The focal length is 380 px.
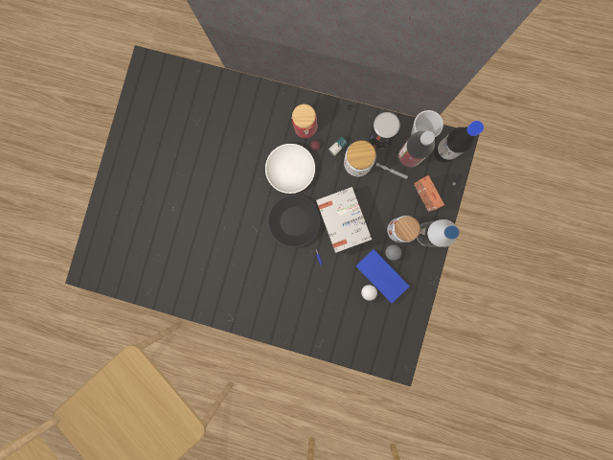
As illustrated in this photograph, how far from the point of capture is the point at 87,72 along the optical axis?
1939 millimetres

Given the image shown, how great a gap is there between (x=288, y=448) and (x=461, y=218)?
53.94 inches

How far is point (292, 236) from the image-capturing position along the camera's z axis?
1.091 m

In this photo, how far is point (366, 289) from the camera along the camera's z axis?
3.419ft

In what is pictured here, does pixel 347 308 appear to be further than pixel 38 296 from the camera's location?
No

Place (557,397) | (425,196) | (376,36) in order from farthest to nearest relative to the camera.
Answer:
(557,397)
(376,36)
(425,196)

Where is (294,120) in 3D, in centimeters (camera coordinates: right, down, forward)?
(-3.1, -28.7, 100.2)

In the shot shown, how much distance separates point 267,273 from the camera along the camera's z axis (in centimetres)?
109.5

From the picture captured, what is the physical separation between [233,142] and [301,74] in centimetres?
78.4

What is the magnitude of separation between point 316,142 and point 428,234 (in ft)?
1.300

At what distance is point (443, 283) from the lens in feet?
5.950

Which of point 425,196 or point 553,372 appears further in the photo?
point 553,372

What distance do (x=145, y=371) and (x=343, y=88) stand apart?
143.6 centimetres

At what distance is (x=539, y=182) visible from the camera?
180.8cm

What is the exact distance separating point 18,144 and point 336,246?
73.15 inches

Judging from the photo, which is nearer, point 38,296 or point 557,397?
point 557,397

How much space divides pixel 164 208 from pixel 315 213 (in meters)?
0.443

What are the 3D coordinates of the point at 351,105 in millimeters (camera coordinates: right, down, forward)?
(130, -354, 1093)

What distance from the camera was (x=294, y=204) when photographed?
1091 mm

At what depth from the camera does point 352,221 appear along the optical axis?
40.31 inches

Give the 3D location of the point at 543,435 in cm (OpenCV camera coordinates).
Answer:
(109.3, 94.7, 176.7)

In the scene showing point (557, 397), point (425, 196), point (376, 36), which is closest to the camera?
point (425, 196)

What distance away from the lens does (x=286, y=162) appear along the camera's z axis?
1.100 m
